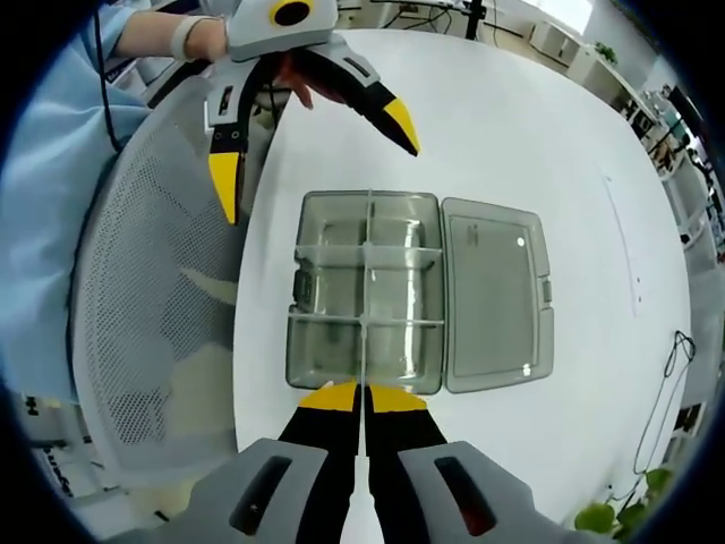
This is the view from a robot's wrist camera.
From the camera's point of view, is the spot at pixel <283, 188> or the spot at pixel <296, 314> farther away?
the spot at pixel <283, 188>
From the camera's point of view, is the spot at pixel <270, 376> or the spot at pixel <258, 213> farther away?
the spot at pixel <258, 213>
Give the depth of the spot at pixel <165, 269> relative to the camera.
approximately 20.3 cm
